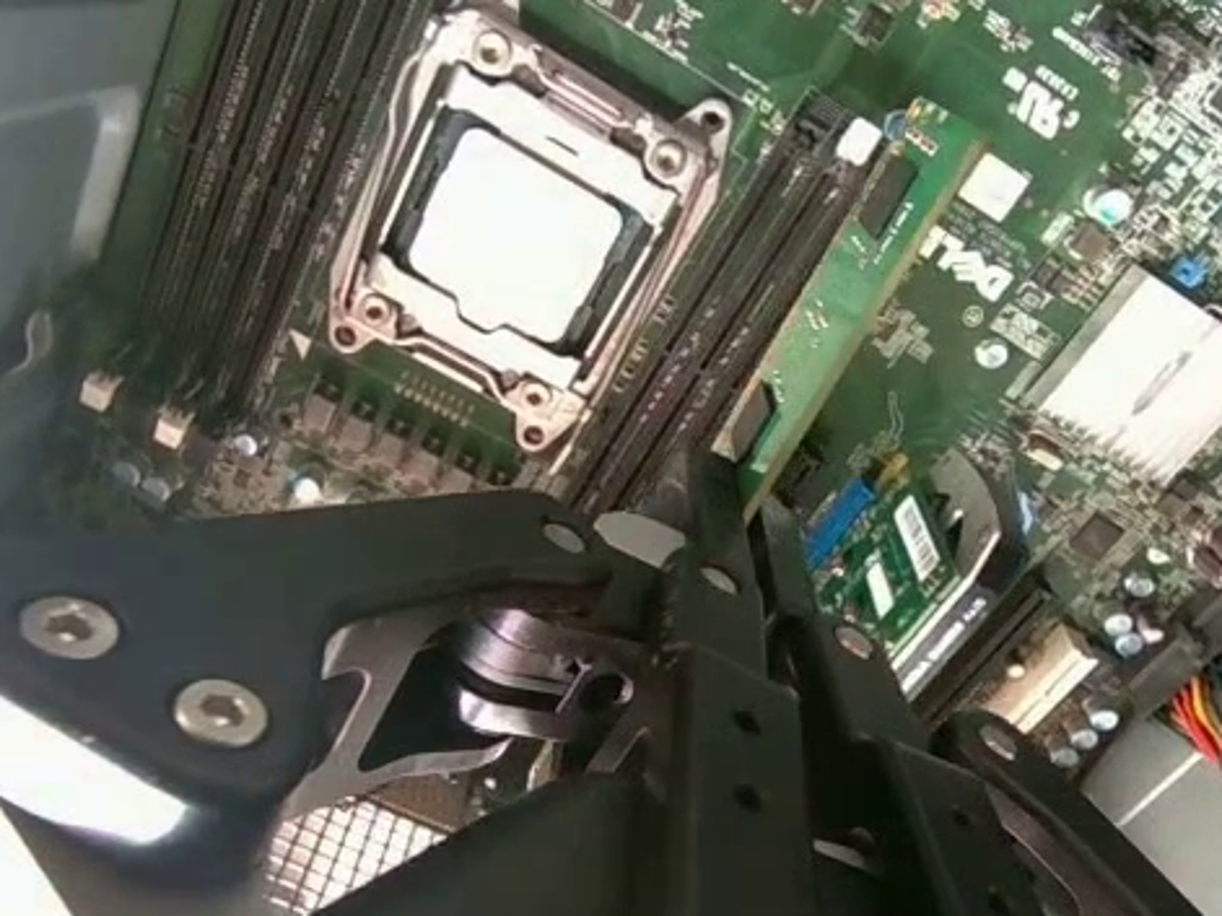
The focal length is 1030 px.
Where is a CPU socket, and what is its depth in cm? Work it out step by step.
Position in the image: (533, 211)
Opposite edges: (427, 364), (594, 77)
Apparent size = √((594 - 427)² + (364 - 77)²) = 332 px
Actual size ≈ 8.2 cm
Distance from the camera = focal length · actual size / apparent size = 1030 · 8.2 / 332 = 25.4 cm
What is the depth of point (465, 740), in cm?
11.0
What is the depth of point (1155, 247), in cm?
25.3
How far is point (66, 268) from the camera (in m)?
0.259
